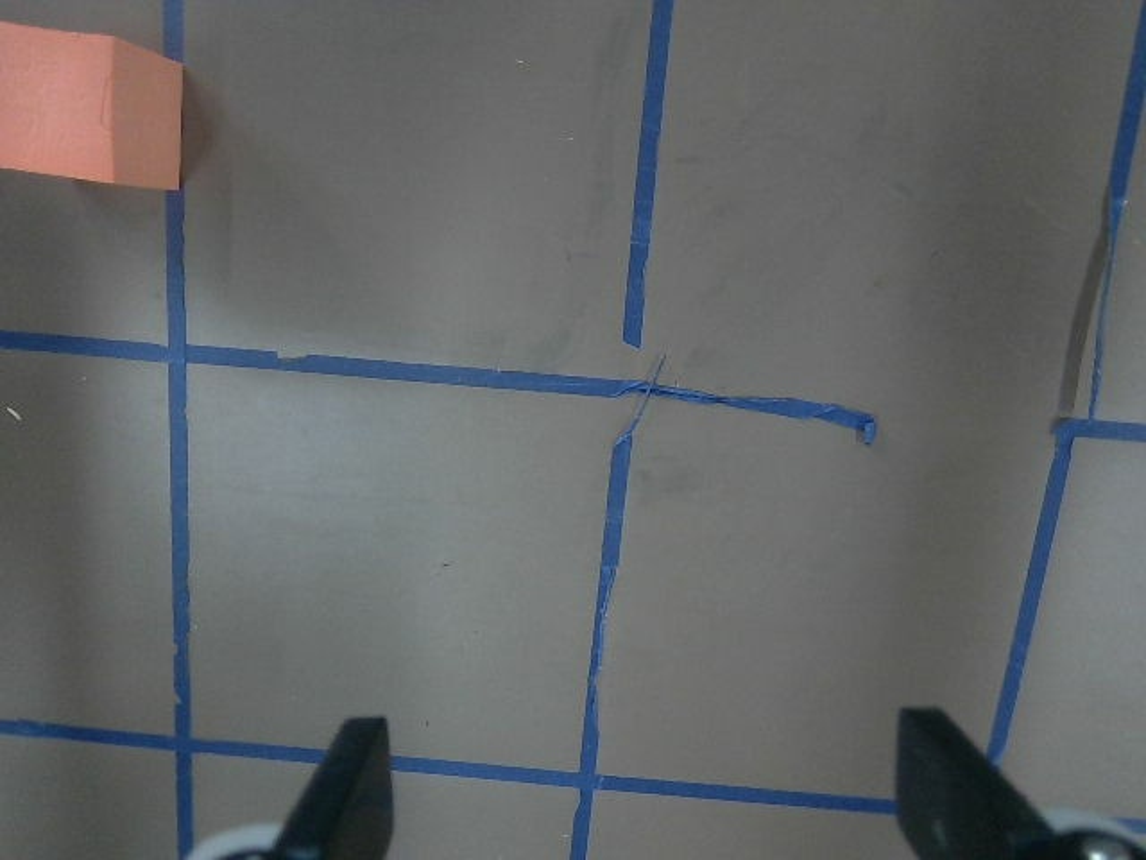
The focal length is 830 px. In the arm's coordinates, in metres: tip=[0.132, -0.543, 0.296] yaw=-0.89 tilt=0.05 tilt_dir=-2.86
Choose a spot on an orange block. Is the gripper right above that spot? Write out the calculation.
Orange block: at (90, 103)
Where the gripper would land: (613, 456)
Offset right in the image ≈ -0.230 m
Offset up in the image ≈ 0.176 m
Image right, in the arm's axes = (cos(yaw), sin(yaw)) = (cos(-0.89), sin(-0.89)) = (0.629, -0.777)
Image up, in the arm's axes = (-sin(yaw), cos(yaw)) = (0.777, 0.629)
Move = offset right · image right + offset up · image up = -0.230 · (0.629, -0.777) + 0.176 · (0.777, 0.629) = (-0.008, 0.289) m
Goal = tip + move = (0.132, -0.543) + (-0.008, 0.289) = (0.124, -0.254) m
Length of the move = √((-0.008)² + 0.289²) = 0.289 m
Lined up (within 0.02 m)? 0.289 ≥ 0.02, so no
